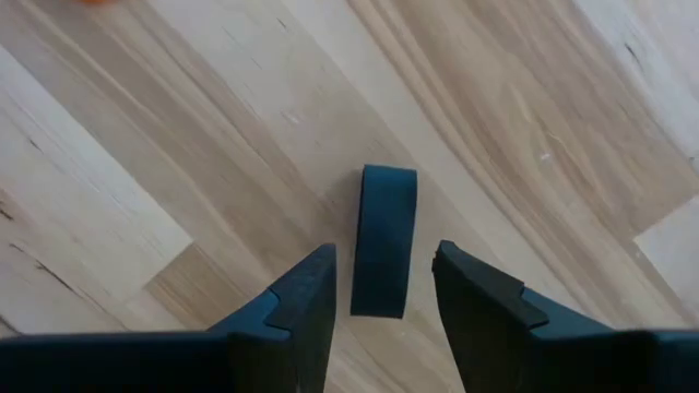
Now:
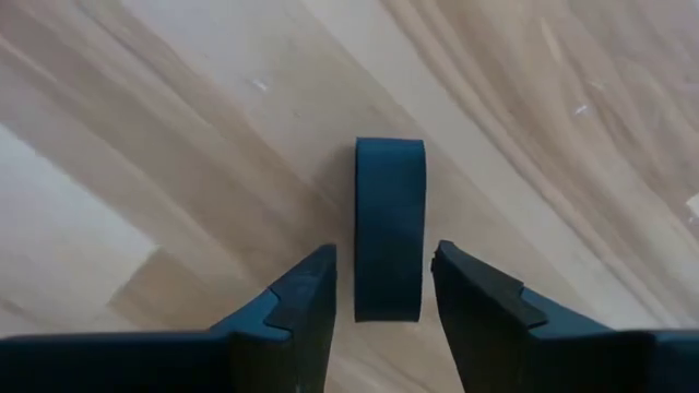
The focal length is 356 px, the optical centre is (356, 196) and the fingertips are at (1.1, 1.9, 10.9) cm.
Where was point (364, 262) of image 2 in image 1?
[361, 261]
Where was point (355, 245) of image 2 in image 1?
[356, 250]
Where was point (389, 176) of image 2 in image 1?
[387, 194]
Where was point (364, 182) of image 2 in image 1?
[367, 198]
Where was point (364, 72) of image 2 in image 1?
[374, 115]
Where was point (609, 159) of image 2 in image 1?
[568, 198]
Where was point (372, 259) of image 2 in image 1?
[368, 259]
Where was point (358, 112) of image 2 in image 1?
[367, 146]
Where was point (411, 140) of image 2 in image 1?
[407, 169]
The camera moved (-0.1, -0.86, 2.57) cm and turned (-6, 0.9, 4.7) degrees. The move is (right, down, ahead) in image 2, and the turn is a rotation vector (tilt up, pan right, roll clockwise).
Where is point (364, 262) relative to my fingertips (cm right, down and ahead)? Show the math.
Same point in image 1: (361, 261)
Lens distortion: small
With the camera's turn undone = (361, 261) rotated by (6, -0.9, -4.7) degrees = (359, 223)
Disparity in y = 223 - 262 = -39 px
Pixels from centre = 223 - 196 = 27 px
Depth = (focal length × move down - pixels from centre × move ahead) / disparity = (356 × (-0.86) - 27 × 2.57) / (-39) = (-306.16 - 69.39) / (-39) = -375.55 / (-39) = 9.6 cm
Right of the camera = (x - centre x) × depth / focal length = (364 - 356) × 9.6 / 356 = 0.2 cm
Down from the camera = (y - centre y) × depth / focal length = (262 - 196) × 9.6 / 356 = 1.8 cm
From the fingertips = (right, down, depth) - fingertips = (0.2, 1.8, 9.6) - (1.1, 1.9, 10.9) = (-0.9, -0.1, -1.3) cm
Between the fingers? yes
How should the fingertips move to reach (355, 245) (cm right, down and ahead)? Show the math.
Same point in image 1: (356, 250)
Lens distortion: small
With the camera's turn undone = (356, 250) rotated by (6, -0.9, -4.7) degrees = (353, 212)
Disparity in y = 212 - 245 = -33 px
Pixels from centre = 212 - 196 = 16 px
Depth = (focal length × move down - pixels from centre × move ahead) / disparity = (356 × (-0.86) - 16 × 2.57) / (-33) = (-306.16 - 41.12) / (-33) = -347.28 / (-33) = 10.5 cm
Right of the camera = (x - centre x) × depth / focal length = (355 - 356) × 10.5 / 356 = 0.0 cm
Down from the camera = (y - centre y) × depth / focal length = (245 - 196) × 10.5 / 356 = 1.4 cm
From the fingertips = (right, down, depth) - fingertips = (0.0, 1.4, 10.5) - (1.1, 1.9, 10.9) = (-1.1, -0.5, -0.4) cm
Between the fingers? yes
